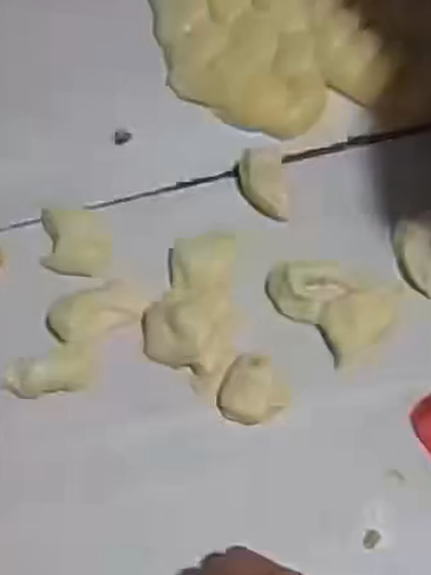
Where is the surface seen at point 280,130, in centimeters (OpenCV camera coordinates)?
(5.0, -11.9, 65.7)

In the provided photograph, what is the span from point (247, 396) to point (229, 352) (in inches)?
1.52

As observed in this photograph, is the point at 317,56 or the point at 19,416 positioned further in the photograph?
the point at 317,56

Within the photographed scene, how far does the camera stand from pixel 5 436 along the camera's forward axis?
52.4 centimetres

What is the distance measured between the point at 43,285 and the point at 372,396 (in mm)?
253

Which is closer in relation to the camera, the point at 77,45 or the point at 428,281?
the point at 428,281

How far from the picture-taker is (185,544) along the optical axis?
50.1cm

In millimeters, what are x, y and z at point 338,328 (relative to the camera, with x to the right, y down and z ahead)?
(88, 32, 576)

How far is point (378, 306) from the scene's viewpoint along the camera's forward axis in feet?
1.913

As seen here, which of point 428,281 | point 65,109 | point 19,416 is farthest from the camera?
point 65,109

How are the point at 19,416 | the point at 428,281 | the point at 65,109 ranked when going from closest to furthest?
the point at 19,416 → the point at 428,281 → the point at 65,109

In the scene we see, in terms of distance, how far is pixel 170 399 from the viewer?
543 mm

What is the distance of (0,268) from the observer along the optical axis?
0.586 metres

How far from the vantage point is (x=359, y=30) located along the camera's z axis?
0.683 m

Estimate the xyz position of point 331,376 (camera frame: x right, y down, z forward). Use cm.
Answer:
(8.2, 6.4, 56.1)

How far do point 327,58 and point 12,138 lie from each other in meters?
0.258

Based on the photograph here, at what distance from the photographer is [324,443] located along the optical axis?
54.0 cm

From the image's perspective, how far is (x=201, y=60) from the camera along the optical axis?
66.9 centimetres

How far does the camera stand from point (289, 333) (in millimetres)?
572

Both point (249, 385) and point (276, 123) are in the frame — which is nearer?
point (249, 385)

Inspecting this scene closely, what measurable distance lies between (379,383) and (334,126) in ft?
0.706

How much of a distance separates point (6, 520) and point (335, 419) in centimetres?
23.8

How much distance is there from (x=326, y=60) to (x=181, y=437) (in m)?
0.329
